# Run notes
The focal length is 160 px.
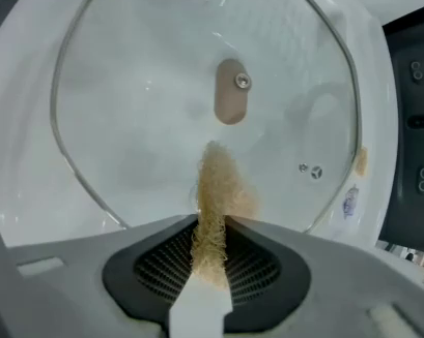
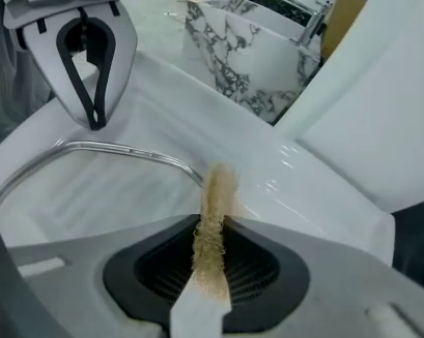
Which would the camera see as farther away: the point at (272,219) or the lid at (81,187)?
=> point at (272,219)
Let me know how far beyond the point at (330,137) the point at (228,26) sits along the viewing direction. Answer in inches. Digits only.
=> 7.1
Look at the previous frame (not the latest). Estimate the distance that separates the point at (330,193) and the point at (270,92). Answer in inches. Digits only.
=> 5.6
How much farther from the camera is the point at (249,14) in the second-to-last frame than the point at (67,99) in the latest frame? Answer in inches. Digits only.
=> 1.9
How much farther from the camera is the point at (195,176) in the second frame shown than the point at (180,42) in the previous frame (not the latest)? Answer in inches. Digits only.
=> 2.3
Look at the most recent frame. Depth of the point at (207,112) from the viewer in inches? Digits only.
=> 6.8
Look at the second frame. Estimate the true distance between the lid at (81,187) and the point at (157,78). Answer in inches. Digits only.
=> 6.2
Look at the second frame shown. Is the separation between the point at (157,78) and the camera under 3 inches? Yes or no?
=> No
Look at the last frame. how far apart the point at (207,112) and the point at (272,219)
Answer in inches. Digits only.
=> 5.8
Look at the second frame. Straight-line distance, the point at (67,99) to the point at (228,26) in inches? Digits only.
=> 19.4
